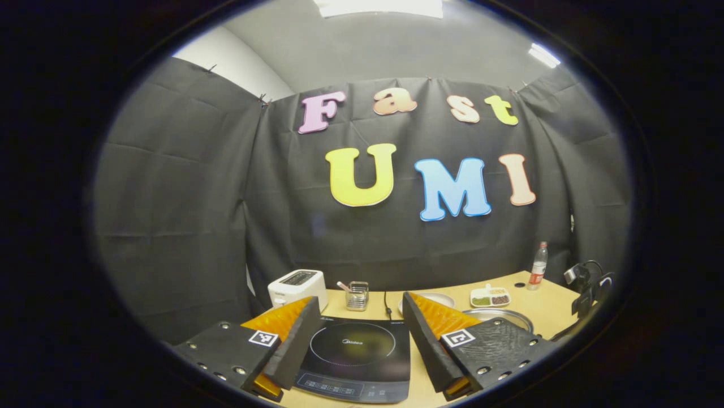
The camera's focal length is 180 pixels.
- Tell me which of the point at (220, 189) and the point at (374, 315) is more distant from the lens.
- the point at (220, 189)
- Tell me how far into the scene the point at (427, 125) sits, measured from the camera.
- 33.2 inches
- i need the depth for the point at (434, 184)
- 31.6 inches
